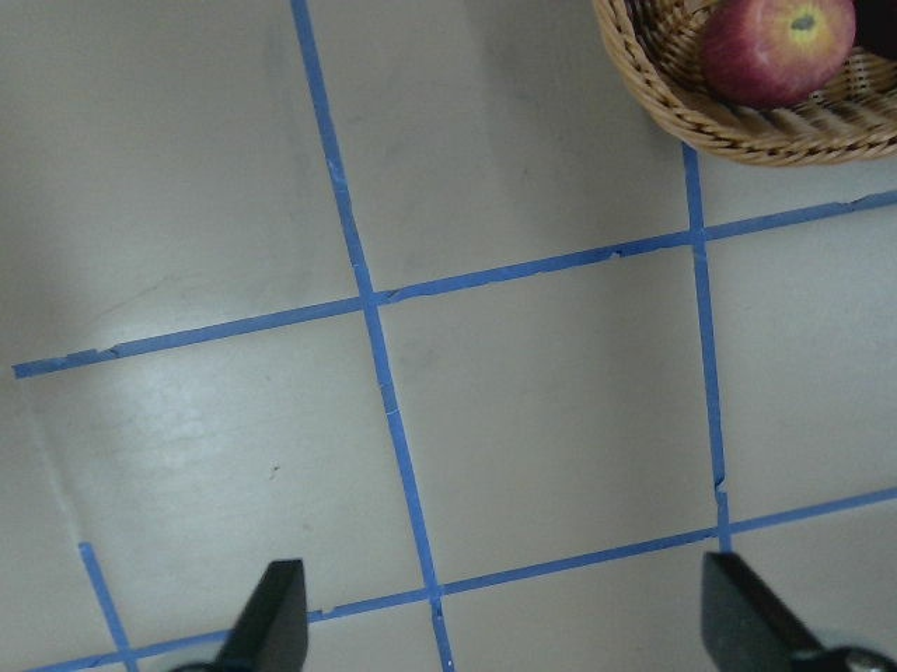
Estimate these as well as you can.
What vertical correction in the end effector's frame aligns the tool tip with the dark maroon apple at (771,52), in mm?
193 millimetres up
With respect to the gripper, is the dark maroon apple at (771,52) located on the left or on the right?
right
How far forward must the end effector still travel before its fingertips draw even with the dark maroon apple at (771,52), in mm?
225 millimetres
